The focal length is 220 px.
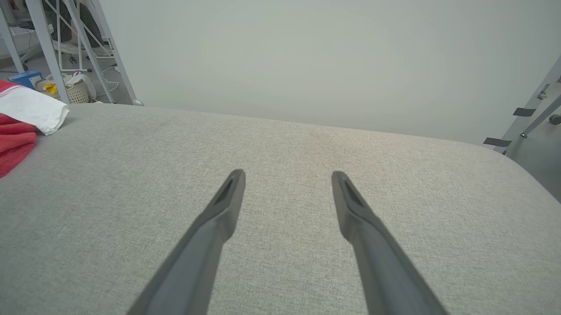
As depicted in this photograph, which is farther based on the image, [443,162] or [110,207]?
[443,162]

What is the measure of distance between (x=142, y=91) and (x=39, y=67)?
5.873 ft

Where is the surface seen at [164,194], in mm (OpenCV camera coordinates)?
(-134, 45, 250)

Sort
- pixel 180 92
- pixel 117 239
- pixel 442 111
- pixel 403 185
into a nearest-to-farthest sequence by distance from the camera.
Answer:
pixel 117 239, pixel 403 185, pixel 442 111, pixel 180 92

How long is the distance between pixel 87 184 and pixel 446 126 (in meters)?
0.738

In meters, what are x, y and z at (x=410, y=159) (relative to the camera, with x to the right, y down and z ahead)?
(0.208, 0.005, 0.338)

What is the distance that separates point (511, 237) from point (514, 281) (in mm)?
61

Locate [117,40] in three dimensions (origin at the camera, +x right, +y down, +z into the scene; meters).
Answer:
(-0.481, -0.346, 0.621)

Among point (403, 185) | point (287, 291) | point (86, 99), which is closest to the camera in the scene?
point (287, 291)

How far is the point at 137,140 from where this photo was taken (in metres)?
0.338

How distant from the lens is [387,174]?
0.303 metres

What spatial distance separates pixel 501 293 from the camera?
0.614ft

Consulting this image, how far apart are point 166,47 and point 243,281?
653 millimetres

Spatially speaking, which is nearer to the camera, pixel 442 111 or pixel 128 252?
pixel 128 252

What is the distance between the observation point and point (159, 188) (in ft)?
0.843

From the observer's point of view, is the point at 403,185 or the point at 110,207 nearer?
the point at 110,207

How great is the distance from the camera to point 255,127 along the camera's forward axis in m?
0.391

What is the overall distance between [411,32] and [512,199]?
363 millimetres

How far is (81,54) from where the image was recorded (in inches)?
63.99

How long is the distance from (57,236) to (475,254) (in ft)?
1.420

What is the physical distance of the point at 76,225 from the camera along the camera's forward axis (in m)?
0.219

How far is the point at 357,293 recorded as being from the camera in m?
0.184

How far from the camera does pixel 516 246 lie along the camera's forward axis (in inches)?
8.87
